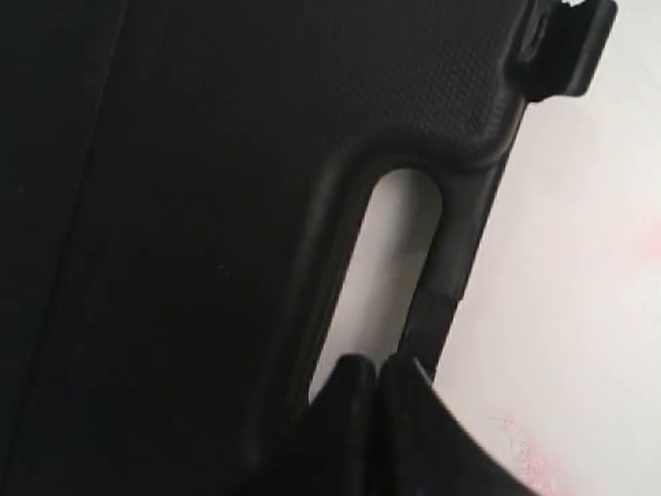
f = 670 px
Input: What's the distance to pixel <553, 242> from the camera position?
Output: 225 mm
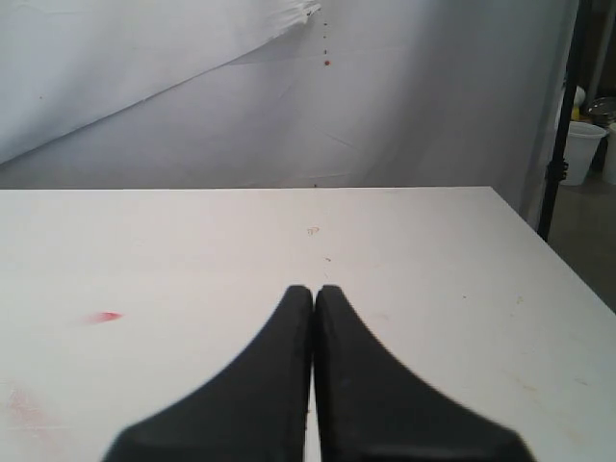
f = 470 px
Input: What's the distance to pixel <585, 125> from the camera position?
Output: 2788 mm
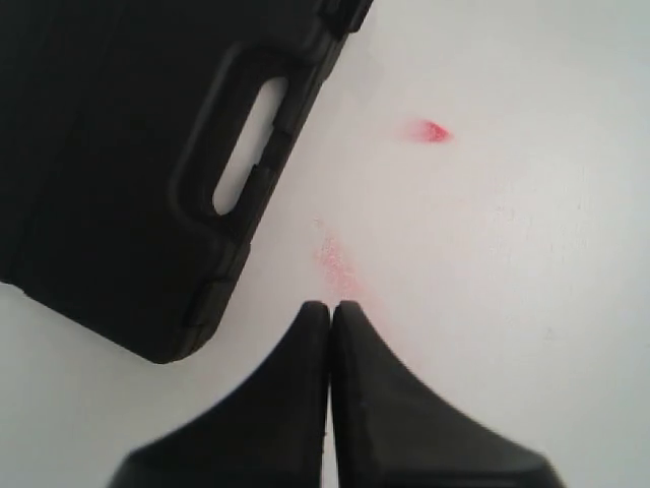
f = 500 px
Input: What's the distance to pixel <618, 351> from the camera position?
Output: 294 mm
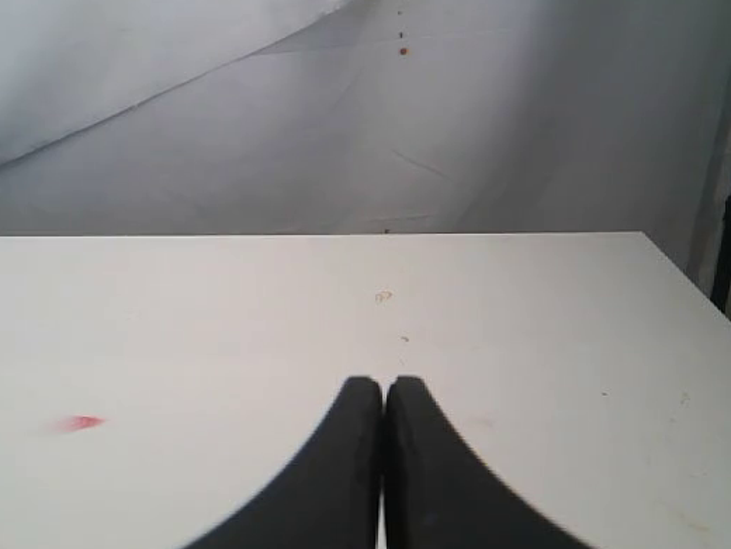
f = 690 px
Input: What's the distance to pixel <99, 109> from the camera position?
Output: 920 mm
